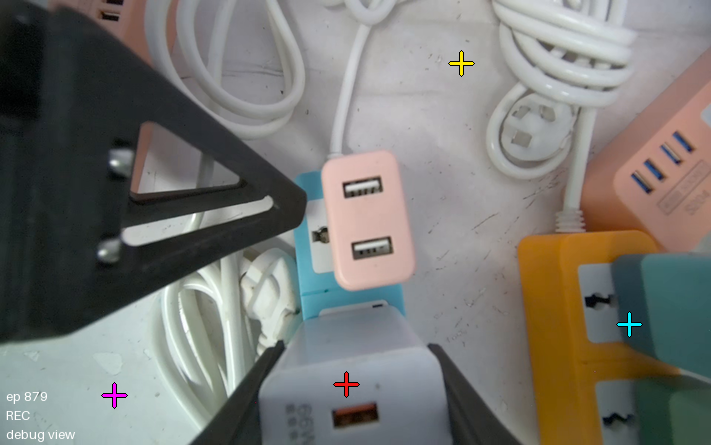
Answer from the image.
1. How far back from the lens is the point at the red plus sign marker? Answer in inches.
2.6 inches
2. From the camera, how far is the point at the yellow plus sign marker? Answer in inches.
6.5 inches
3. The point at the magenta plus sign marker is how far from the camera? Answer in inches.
5.7 inches
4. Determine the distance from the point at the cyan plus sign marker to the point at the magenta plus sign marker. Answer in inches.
10.6 inches
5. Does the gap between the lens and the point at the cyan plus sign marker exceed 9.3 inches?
nope
